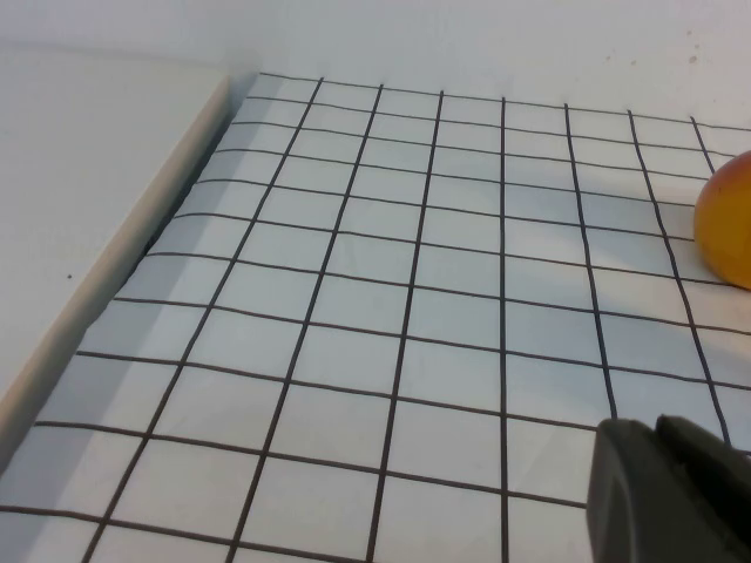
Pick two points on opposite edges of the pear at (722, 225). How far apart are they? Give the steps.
Real span ≈ 5.8 cm
Edges: (722, 165), (722, 280)
Span in the image = 280 - 165 = 115 px
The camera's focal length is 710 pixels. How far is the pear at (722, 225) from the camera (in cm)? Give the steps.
Distance = focal length * real span / span in the image = 710 * 5.8 / 115 = 35.8 cm
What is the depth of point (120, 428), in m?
0.27
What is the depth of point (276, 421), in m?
0.28
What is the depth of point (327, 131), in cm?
45.4
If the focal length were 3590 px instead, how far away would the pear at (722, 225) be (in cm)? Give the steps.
Distance = focal length * real span / span in the image = 3590 * 5.8 / 115 = 181.1 cm
